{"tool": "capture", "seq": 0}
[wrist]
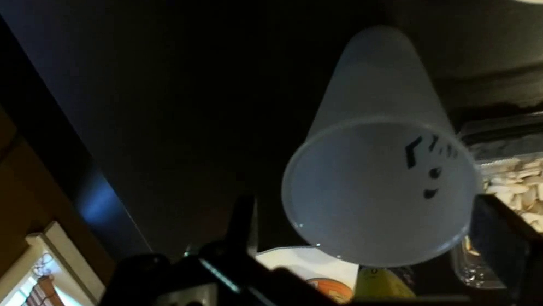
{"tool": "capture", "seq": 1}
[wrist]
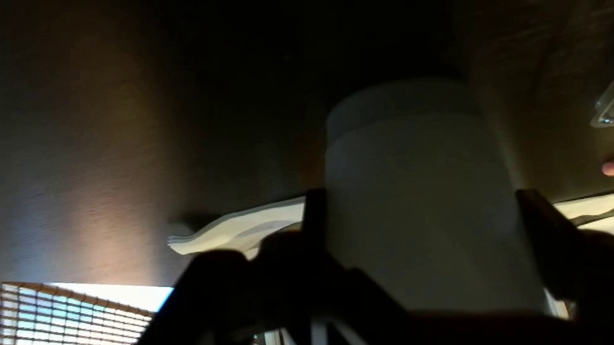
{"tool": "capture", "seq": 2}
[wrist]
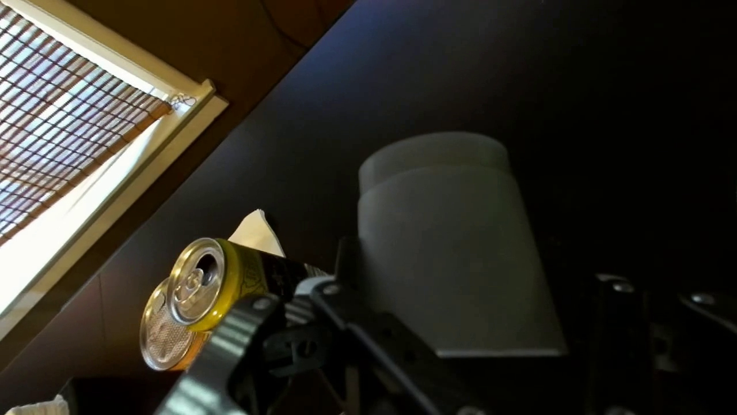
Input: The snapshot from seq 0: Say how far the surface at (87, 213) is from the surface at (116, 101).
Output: Approximately 75.1 cm.
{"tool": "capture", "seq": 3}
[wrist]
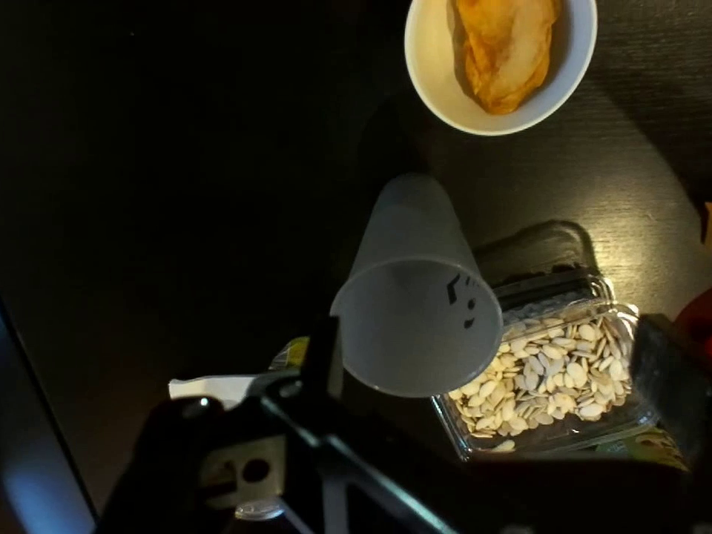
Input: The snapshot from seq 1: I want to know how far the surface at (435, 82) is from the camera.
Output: It's roughly 15.1 cm from the lens.
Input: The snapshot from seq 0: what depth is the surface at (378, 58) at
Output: 24.6 cm.
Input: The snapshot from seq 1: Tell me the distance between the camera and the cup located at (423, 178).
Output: 13.1 cm.
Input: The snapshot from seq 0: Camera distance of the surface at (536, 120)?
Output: I'd say 33.0 cm.
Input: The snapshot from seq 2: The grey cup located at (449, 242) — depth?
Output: Looks like 13.3 cm.
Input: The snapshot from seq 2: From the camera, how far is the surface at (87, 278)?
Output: It's about 126.3 cm away.
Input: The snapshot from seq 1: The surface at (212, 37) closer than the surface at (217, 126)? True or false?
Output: true
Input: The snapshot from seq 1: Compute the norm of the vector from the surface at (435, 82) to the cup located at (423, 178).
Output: They're about 4.0 cm apart.
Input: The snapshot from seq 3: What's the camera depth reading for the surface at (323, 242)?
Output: Looks like 48.2 cm.
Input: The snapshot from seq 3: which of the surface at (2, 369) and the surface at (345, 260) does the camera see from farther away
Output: It would be the surface at (2, 369).
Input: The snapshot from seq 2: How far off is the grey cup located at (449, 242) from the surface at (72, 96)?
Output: Estimated: 111.3 cm.
